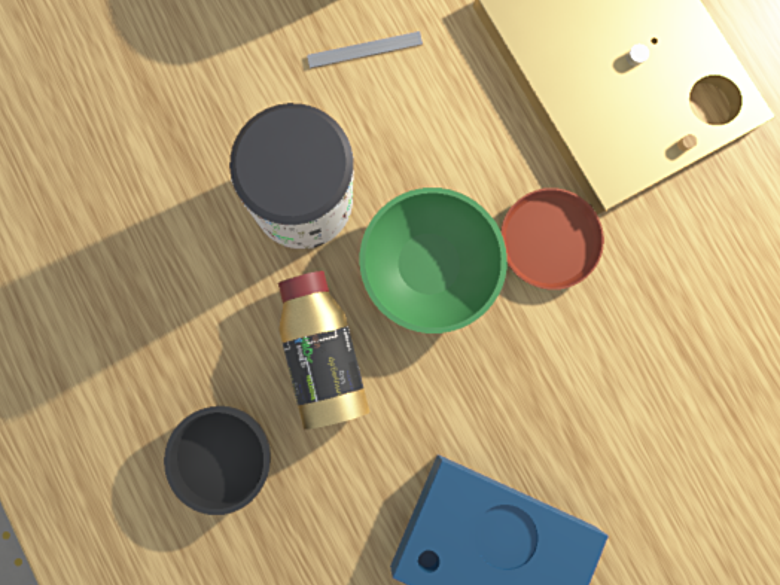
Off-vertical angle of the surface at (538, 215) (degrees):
90
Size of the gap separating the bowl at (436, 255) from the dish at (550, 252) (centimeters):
1
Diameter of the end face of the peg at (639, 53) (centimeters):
1
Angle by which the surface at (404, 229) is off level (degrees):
37
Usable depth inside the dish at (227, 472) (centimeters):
2
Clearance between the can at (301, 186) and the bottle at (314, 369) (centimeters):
2
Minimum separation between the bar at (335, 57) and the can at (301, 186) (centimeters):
6
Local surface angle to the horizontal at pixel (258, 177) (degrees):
0
